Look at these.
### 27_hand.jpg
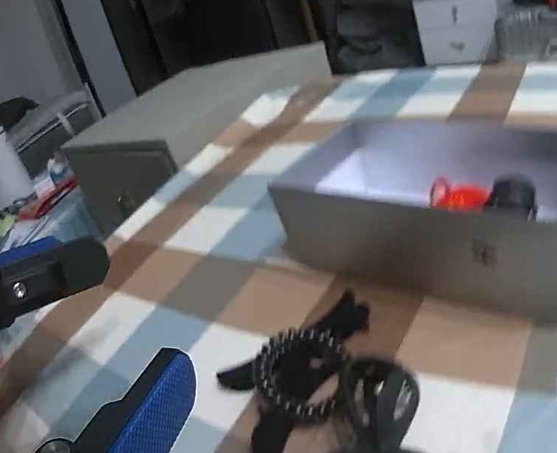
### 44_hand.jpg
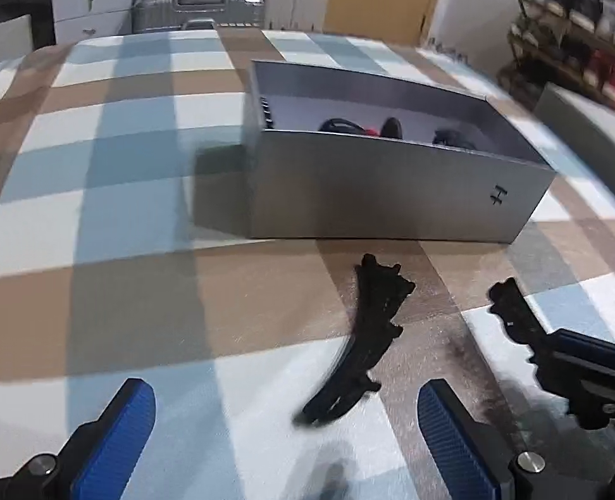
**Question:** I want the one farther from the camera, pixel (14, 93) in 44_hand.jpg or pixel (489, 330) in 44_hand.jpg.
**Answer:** Pixel (14, 93) in 44_hand.jpg

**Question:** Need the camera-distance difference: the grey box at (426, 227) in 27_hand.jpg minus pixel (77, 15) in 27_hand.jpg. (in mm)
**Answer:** -2522 mm

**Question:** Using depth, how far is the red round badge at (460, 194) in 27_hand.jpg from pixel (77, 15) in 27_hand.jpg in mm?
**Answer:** 3255 mm

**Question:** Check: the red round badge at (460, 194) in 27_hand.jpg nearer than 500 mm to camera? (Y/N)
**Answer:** Y

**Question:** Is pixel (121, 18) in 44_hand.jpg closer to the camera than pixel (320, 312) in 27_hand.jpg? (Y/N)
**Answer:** N

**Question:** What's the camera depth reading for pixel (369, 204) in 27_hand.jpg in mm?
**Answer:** 232 mm

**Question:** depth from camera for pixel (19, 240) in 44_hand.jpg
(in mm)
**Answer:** 173 mm

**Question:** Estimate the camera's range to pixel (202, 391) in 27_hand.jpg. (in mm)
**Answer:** 248 mm

